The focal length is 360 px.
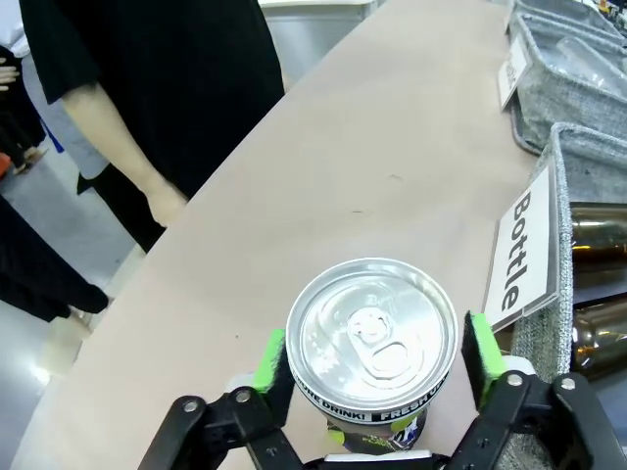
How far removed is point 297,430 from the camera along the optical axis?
20.6cm

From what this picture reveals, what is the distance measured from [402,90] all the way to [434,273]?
28.8 cm

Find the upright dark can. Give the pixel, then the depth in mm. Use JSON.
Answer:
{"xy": [372, 328], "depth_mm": 110}

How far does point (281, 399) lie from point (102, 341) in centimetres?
23.2

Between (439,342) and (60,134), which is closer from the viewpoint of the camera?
(439,342)

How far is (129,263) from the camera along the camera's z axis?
152.7 cm

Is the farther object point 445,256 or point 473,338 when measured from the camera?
point 445,256

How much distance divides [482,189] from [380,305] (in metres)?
0.25

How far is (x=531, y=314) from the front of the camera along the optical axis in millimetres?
187

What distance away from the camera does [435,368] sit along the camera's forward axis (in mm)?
98

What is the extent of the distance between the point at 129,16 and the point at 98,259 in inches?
59.45

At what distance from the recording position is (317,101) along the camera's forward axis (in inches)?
17.49

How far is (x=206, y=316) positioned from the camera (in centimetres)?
26.9

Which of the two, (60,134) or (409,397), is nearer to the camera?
(409,397)

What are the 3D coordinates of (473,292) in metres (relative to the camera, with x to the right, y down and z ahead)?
(0.121, 0.039, 0.250)

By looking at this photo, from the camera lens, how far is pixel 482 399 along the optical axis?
9.9cm

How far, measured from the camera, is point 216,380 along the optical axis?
9.21 inches

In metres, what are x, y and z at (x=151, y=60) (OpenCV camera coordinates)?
(-0.252, -0.279, 0.461)
